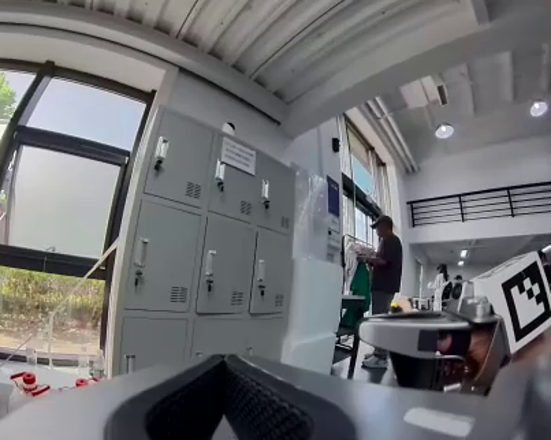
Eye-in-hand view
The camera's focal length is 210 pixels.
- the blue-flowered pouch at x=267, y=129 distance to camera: Not in view.
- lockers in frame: Yes.
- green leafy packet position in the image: No green leafy packet visible.
